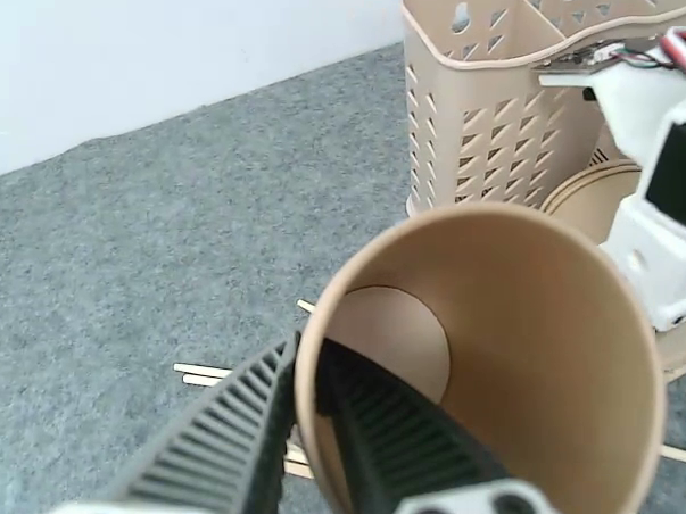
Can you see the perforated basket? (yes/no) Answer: yes
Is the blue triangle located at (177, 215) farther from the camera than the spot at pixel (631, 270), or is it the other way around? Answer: blue triangle not found
